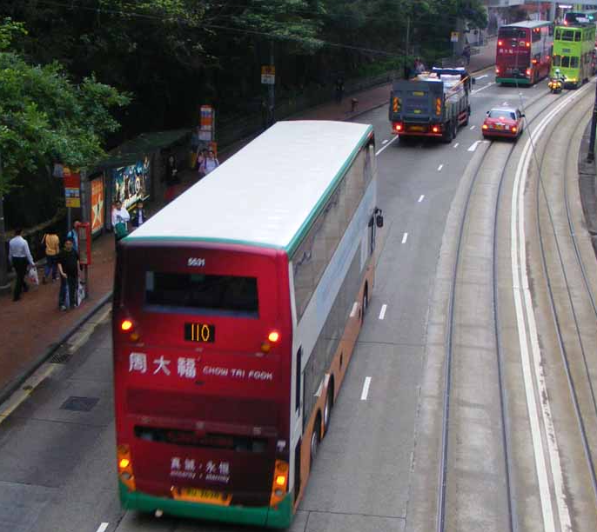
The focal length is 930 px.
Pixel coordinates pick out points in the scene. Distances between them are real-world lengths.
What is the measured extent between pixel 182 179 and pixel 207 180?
2135 cm

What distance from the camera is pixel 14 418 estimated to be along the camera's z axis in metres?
16.1

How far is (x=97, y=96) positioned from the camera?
20.0 meters

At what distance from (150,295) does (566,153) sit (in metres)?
33.0

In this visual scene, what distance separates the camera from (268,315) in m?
11.0

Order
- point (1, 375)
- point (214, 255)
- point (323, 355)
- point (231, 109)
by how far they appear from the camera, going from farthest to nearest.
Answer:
1. point (231, 109)
2. point (1, 375)
3. point (323, 355)
4. point (214, 255)

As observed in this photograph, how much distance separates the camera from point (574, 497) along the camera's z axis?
45.4 feet

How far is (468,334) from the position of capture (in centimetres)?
2038

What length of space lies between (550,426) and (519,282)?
327 inches

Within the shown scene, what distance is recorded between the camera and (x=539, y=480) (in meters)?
14.3

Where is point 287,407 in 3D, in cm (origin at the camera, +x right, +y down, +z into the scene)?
(-13, 173, 1132)

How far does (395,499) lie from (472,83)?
56903 millimetres

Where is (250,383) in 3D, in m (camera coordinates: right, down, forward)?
(-0.58, 1.43, 11.19)

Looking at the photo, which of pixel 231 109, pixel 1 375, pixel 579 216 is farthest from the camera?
pixel 231 109

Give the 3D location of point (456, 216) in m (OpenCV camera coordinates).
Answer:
(5.17, -1.61, 30.32)

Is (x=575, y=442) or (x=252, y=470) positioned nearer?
(x=252, y=470)

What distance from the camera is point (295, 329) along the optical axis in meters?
11.3

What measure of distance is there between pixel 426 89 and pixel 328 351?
27394 mm

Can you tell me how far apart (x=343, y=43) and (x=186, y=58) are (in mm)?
21367

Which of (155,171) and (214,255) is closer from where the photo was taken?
(214,255)

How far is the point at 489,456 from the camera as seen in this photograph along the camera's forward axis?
49.3 ft

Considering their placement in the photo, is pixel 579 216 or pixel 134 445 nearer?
pixel 134 445

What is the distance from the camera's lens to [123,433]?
11754 millimetres
